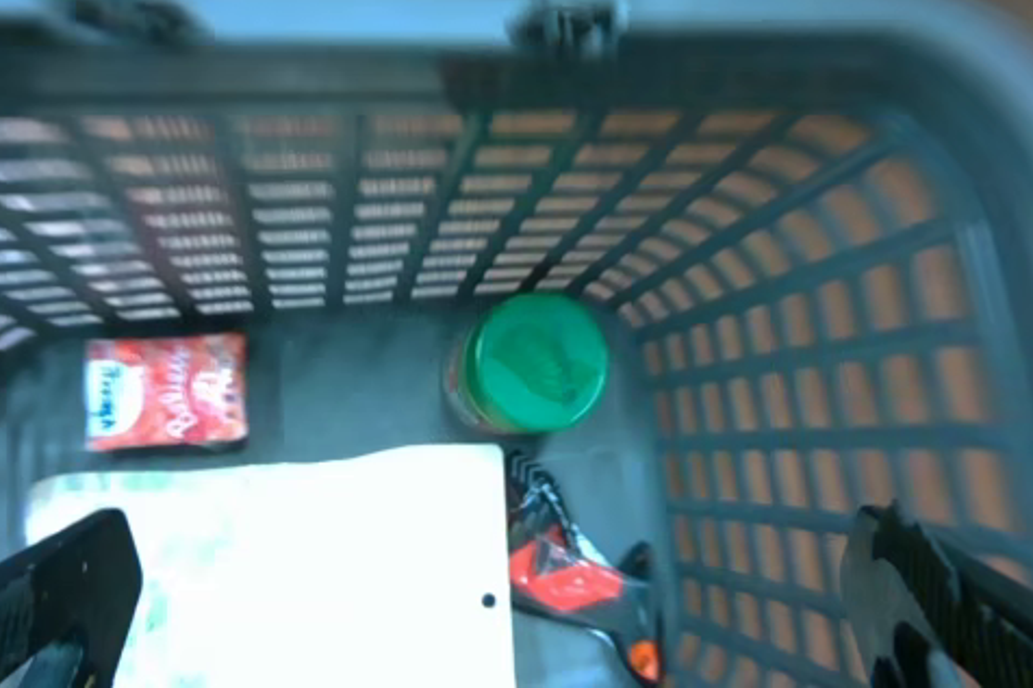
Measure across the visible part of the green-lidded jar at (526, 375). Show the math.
True span ~ 6.4 cm
Edge pixels: (526, 296), (526, 432)
Span in pixels = 432 - 296 = 136 px
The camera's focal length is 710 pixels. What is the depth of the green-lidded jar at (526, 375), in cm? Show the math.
Distance from the camera = focal length * true span / span in pixels = 710 * 6.4 / 136 = 33.4 cm
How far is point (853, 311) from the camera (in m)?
0.270
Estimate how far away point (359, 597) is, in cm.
34.9
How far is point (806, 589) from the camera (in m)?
0.307
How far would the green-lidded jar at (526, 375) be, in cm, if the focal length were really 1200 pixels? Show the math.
Distance from the camera = focal length * true span / span in pixels = 1200 * 6.4 / 136 = 56.5 cm
